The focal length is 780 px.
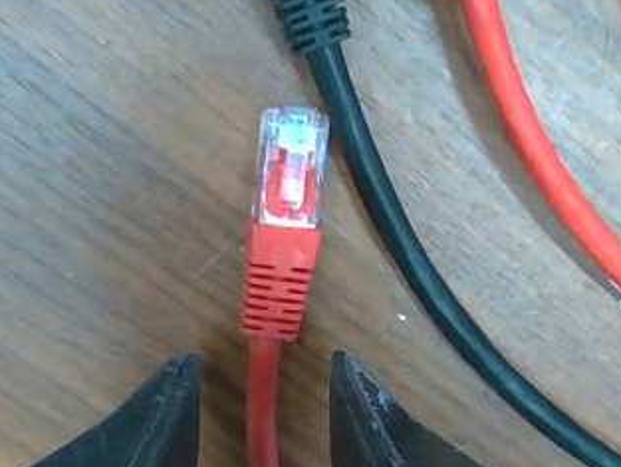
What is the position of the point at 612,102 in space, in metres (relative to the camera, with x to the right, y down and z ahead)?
(0.057, -0.025, 0.152)

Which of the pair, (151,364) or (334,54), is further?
(151,364)

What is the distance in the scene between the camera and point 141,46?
14.6cm

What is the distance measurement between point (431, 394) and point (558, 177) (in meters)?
0.05

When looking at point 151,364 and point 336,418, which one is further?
point 151,364

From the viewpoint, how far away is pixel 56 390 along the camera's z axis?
0.518ft

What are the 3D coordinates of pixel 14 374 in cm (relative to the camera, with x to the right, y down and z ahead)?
(-6.1, 2.9, 15.7)

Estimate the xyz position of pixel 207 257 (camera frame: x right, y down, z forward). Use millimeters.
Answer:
(-21, 5, 154)

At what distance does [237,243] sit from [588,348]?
7.4cm

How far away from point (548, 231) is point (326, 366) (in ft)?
0.17

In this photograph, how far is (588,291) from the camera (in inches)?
6.23

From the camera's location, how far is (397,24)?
0.484 feet

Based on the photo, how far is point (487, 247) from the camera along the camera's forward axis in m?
0.16

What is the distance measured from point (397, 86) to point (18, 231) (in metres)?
0.08

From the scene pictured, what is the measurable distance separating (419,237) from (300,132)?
3.3cm

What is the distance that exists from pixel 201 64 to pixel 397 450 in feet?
0.27

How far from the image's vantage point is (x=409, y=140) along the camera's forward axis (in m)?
0.15

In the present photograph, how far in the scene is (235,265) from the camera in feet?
0.51

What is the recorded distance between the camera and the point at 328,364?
159mm

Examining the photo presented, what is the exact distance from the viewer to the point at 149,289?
0.15m
